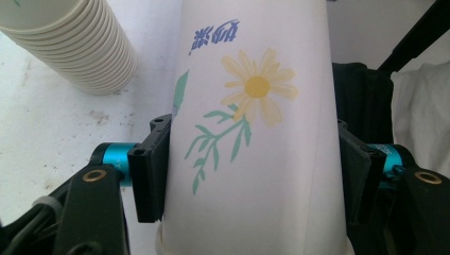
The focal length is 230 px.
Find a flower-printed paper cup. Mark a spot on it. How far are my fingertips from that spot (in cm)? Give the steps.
Where the fingertips would meet: at (244, 142), depth ~ 11.4 cm
Flower-printed paper cup: at (255, 197), depth ~ 6.5 cm
Forward = object depth - fingertip depth = 6.5 - 11.4 = -4.9 cm
Right of the fingertips ~ -0.1 cm
Down from the fingertips ~ 1.2 cm
Straight-line distance = sqrt(forward**2 + right**2 + down**2) = sqrt((-4.9)**2 + (-0.1)**2 + 1.2**2) = 5.0 cm
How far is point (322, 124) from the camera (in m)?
0.071
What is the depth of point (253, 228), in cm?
6.4
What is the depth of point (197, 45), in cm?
7.6
